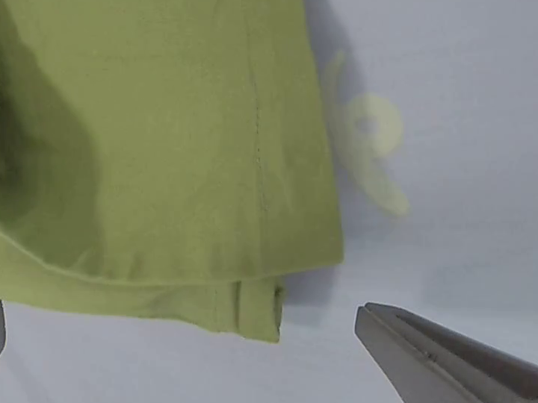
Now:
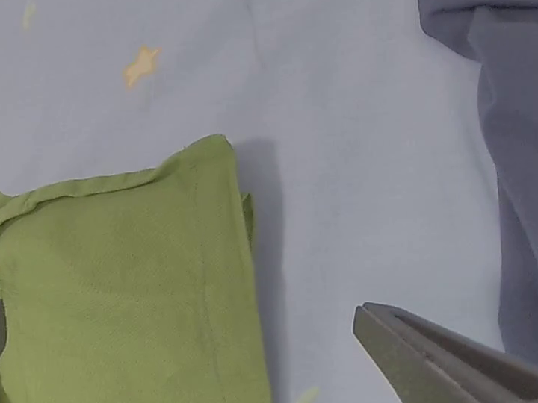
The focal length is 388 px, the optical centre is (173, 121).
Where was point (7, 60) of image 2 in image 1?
out of view
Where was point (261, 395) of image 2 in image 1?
[277, 72]
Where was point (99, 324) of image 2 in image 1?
[96, 74]
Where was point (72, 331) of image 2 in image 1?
[73, 97]
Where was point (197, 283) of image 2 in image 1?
out of view
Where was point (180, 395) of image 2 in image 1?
[190, 113]
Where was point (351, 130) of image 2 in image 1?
out of view
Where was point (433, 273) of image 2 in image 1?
out of view
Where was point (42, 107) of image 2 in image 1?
out of view
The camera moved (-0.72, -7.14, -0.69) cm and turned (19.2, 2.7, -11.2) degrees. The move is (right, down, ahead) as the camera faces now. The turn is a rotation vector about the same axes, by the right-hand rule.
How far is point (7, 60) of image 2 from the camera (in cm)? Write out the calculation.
In image 1: out of view, so can't triangulate
Depth by eye ≈ 38.8 cm
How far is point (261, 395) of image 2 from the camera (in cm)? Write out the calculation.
In image 1: (277, 72)
Lens distortion: too large to triangulate
Depth by eye ≈ 12.3 cm
